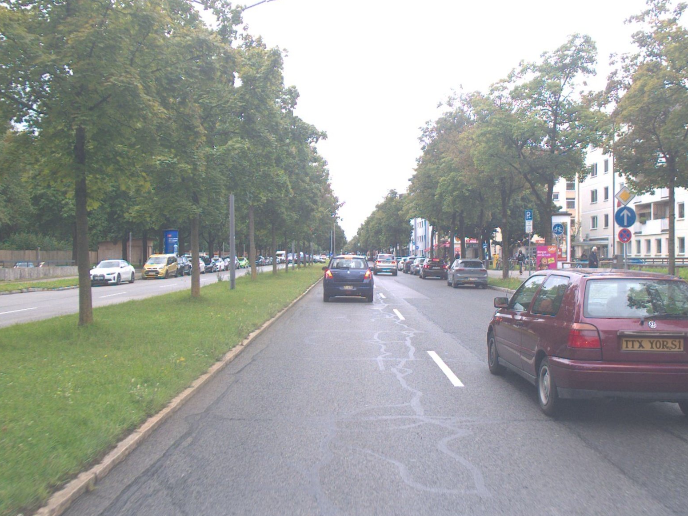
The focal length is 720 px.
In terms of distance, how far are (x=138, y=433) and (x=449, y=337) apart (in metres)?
8.39

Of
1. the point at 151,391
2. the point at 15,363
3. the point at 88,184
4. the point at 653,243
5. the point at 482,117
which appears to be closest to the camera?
the point at 151,391

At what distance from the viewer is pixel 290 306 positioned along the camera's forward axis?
2012 centimetres

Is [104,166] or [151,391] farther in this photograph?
[104,166]

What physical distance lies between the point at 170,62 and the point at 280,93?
10.6 metres

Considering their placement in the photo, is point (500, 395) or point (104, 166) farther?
point (104, 166)

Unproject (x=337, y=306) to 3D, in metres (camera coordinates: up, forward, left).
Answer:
(-1.37, 21.37, 0.19)

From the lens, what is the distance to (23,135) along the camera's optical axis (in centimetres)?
1139

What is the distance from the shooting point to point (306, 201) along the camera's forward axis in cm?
4016

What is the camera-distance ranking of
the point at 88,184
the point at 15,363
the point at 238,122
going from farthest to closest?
the point at 238,122 > the point at 88,184 > the point at 15,363

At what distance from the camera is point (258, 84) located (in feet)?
58.1

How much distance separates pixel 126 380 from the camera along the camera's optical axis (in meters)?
7.39

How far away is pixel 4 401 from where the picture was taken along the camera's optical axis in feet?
21.3

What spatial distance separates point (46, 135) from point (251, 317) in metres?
5.87

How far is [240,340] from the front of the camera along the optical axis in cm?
1158

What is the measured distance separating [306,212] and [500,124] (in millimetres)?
14526

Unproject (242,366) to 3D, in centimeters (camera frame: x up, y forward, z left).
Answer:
(-139, 973, 136)

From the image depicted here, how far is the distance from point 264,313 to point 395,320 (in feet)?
10.2

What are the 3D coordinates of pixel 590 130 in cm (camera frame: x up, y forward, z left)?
(476, 2789, -968)

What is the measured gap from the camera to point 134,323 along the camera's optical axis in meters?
13.4

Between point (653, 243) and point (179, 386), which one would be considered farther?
point (653, 243)

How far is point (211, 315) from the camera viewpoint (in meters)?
15.3

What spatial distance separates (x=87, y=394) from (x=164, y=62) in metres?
5.62
